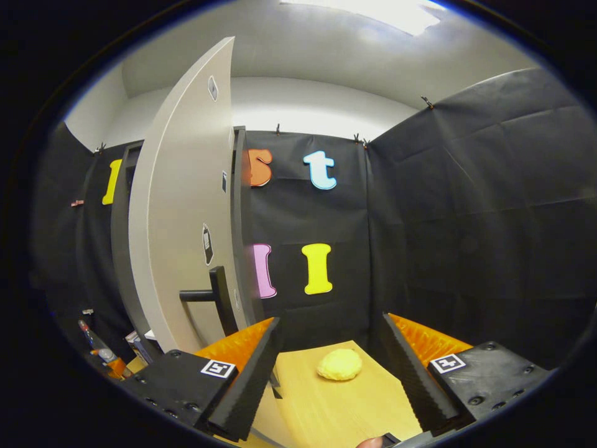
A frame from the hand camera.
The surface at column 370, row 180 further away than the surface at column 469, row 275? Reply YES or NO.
YES
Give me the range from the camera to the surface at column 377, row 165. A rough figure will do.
99 centimeters
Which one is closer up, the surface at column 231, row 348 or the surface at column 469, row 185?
The surface at column 231, row 348
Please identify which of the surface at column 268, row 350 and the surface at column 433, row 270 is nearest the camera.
The surface at column 268, row 350
